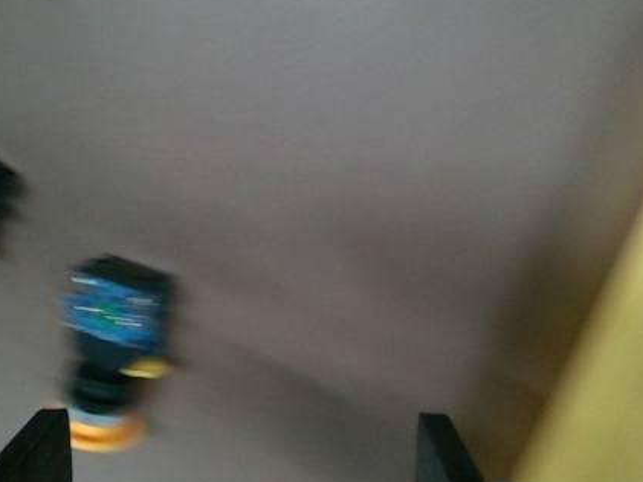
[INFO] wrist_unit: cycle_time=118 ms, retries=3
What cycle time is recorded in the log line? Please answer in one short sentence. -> The recorded cycle time is 118 ms.
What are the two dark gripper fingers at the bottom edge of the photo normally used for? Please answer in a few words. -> Grasping and holding objects
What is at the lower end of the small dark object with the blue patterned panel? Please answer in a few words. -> An orange, rounded base
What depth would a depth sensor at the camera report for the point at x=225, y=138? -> 23.3 centimeters
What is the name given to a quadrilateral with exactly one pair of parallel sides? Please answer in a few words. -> A trapezium (or trapezoid)
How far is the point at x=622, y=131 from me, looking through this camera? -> 21.0 centimeters
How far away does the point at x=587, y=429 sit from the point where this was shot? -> 23.6 centimeters
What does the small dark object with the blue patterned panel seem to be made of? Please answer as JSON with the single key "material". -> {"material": "plastic"}
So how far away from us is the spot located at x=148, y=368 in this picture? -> 24.0 centimeters
